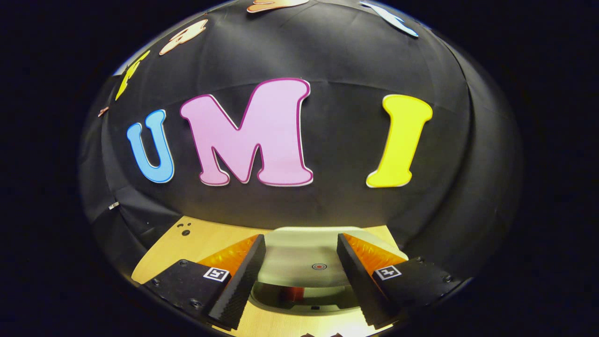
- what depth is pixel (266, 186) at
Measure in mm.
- 404 millimetres
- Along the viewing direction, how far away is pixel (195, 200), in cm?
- 48.9 centimetres
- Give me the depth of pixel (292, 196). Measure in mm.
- 420 millimetres
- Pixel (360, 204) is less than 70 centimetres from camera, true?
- yes
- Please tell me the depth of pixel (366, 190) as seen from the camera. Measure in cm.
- 39.4 centimetres
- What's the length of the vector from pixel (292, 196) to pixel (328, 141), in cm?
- 20.2 centimetres
